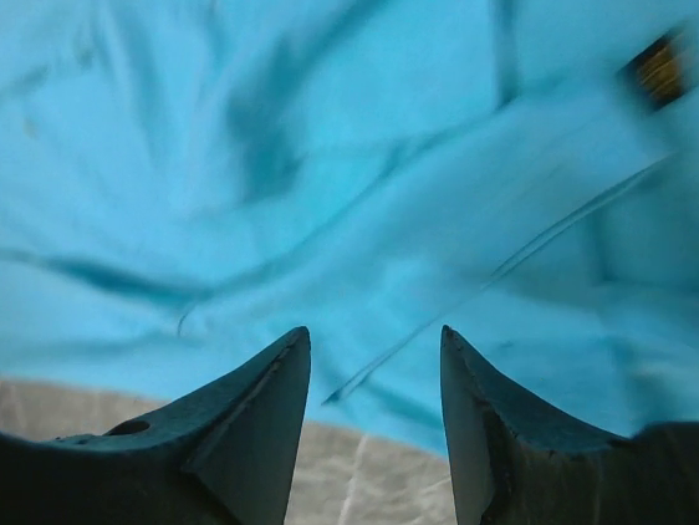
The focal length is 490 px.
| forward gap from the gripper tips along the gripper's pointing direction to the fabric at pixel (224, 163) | 7.2 centimeters |
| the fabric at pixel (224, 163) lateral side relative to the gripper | left |
